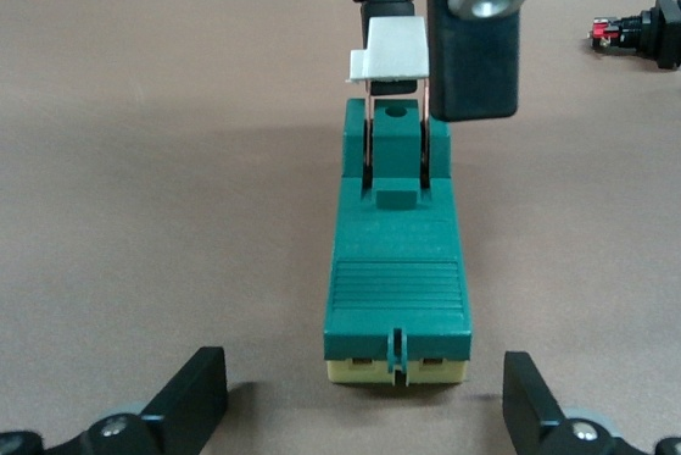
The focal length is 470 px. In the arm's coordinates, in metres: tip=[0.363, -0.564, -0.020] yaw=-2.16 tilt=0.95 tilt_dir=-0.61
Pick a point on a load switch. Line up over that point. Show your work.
Load switch: at (397, 254)
Where the gripper would land: (364, 377)
Offset right in the picture: about 0.012 m
Offset up in the picture: about 0.022 m
Picture right, in the arm's axes = (cos(yaw), sin(yaw)) = (cos(-2.16), sin(-2.16)) = (-0.556, -0.831)
Picture up, in the arm's axes = (-sin(yaw), cos(yaw)) = (0.831, -0.556)
Move = offset right * picture right + offset up * picture up = 0.012 * (-0.556, -0.831) + 0.022 * (0.831, -0.556) = (0.012, -0.022) m
New position = tip + move = (0.363, -0.564) + (0.012, -0.022) = (0.375, -0.586) m
Length of the move = sqrt(0.012^2 + (-0.022)^2) = 0.025 m
Lined up before moving (within 0.02 m)? 0.025 >= 0.02, so no
